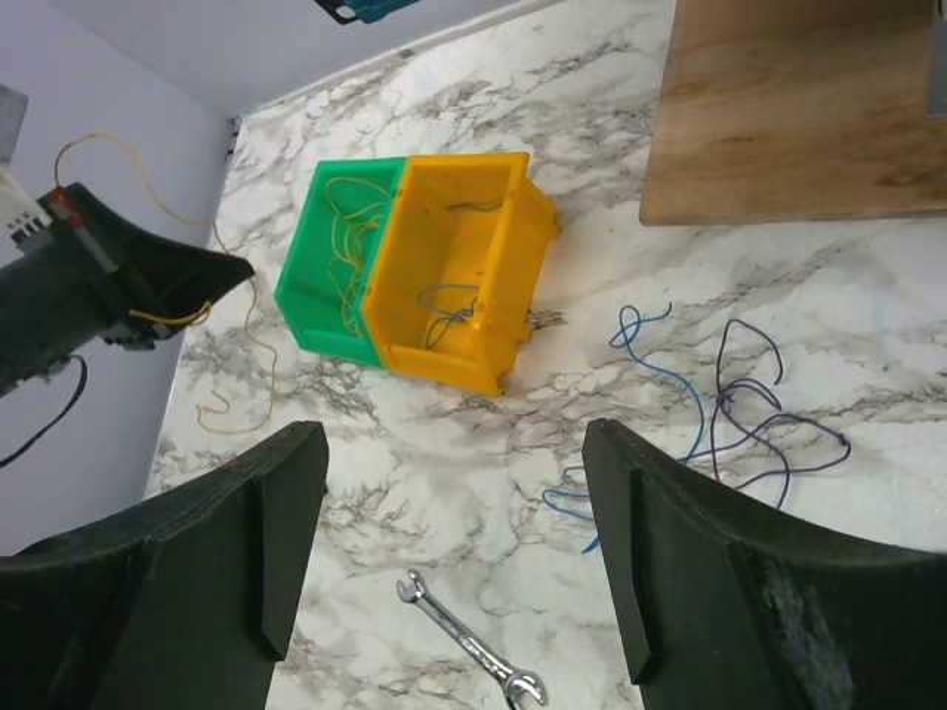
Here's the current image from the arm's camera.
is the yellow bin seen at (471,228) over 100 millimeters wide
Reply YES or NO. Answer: YES.
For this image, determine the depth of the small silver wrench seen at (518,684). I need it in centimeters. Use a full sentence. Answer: The small silver wrench seen at (518,684) sits 41.0 centimeters from the camera.
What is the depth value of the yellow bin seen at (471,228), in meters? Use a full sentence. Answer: The camera sees the yellow bin seen at (471,228) at a depth of 0.538 meters.
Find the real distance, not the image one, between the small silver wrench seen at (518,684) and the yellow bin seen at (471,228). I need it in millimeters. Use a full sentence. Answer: The distance separating the small silver wrench seen at (518,684) and the yellow bin seen at (471,228) is roughly 376 millimeters.
